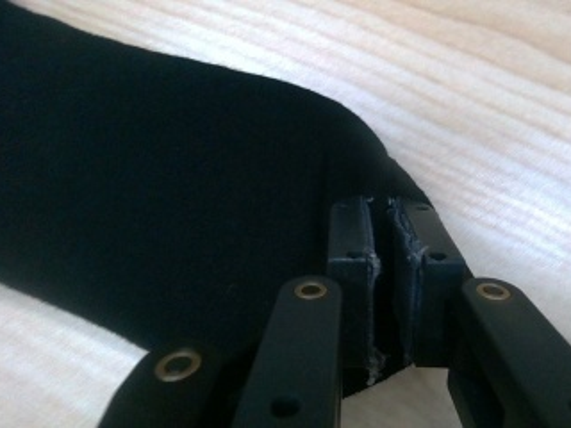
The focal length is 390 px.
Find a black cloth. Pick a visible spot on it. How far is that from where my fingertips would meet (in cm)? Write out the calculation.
Where the fingertips would meet: pixel (370, 236), depth ≈ 11.2 cm
Black cloth: pixel (161, 166), depth ≈ 11.3 cm
Ahead = object depth - fingertip depth = 11.3 - 11.2 = 0.1 cm
Right of the fingertips ≈ -6.1 cm
Down from the fingertips ≈ -2.0 cm
Straight-line distance = √(ahead² + right² + down²) = √(0.1² + (-6.1)² + (-2.0)²) = 6.4 cm
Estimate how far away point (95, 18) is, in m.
0.135
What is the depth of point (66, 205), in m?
0.110
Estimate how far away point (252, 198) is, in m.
0.107
